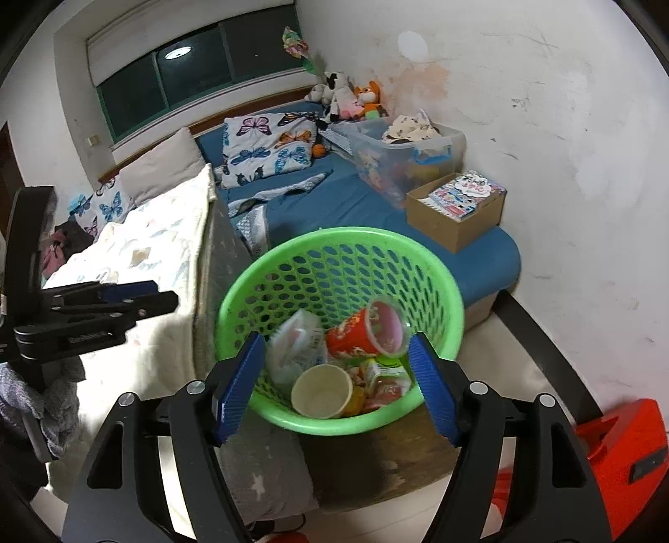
(1) Longest side of the red cup at (379, 328) — how long? Give it in m. Number only.
Solution: 0.118
(2) the red cup at (379, 328) how wide
Give it in m. Number only.
Solution: 0.072
(3) What's the camera depth reading for the green perforated basket at (328, 272)? Give it in m. Number only.
Solution: 0.392
